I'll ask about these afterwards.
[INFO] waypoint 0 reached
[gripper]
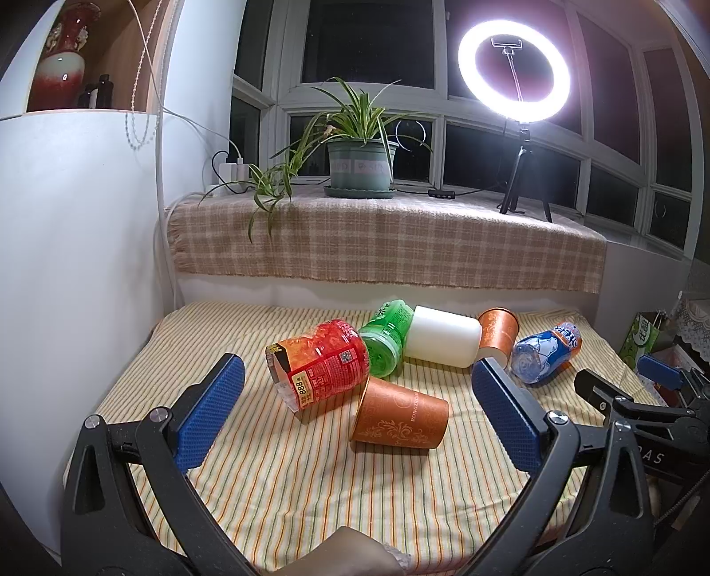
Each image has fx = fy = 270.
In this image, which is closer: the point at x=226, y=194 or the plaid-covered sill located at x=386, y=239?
the plaid-covered sill located at x=386, y=239
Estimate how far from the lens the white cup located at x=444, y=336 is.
13.3 in
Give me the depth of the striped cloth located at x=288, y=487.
7.4 in
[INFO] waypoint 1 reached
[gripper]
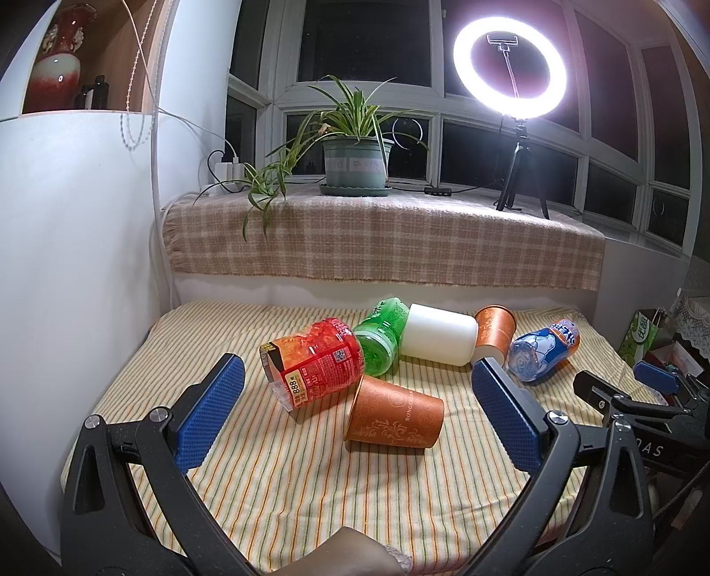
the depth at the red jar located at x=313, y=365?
10.2 in
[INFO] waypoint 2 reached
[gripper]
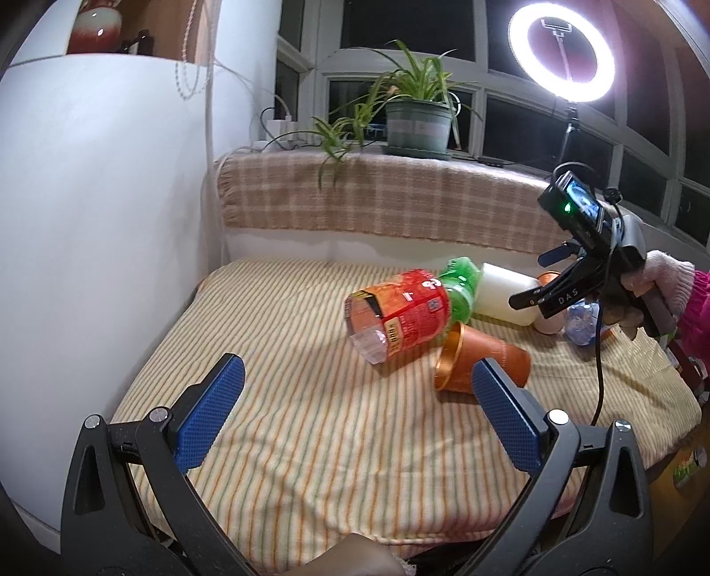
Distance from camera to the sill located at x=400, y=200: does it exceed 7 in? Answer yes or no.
yes
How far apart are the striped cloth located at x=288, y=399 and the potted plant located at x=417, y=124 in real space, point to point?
19.7 in
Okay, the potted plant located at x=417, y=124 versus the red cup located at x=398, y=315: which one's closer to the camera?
the red cup
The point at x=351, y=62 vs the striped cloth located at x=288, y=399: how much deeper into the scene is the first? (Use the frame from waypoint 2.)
25.2 in
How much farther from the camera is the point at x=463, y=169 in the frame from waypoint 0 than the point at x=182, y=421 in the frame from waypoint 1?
41.1 in
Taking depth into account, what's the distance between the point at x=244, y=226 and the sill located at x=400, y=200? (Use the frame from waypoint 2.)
11.5 in
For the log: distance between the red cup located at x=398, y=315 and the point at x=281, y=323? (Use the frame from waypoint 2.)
6.4 in
